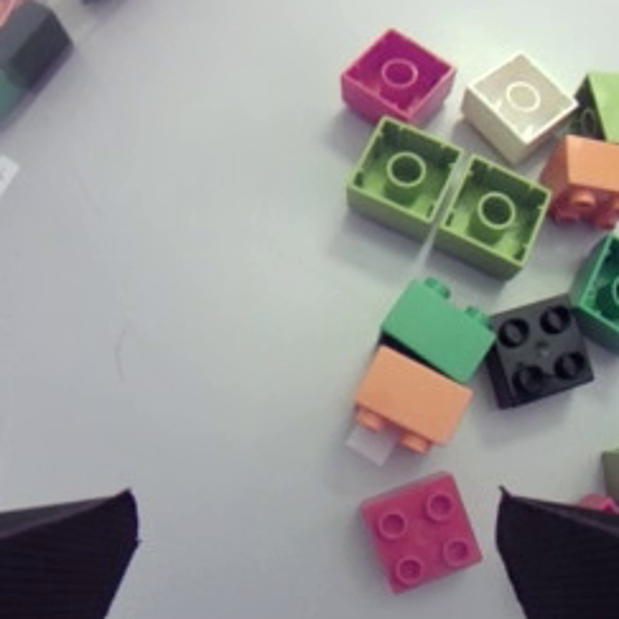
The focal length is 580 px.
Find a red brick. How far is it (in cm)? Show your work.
Pixel: (421, 536)
Endpoints: (375, 550), (466, 515)
Apparent span = √((466 − 375)² + (550 − 515)²) = 97 px
True span ≈ 3.1 cm
Distance = focal length × true span / apparent span = 580 × 3.1 / 97 = 18.5 cm
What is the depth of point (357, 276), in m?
0.208
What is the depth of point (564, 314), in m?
0.182
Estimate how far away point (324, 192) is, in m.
0.213
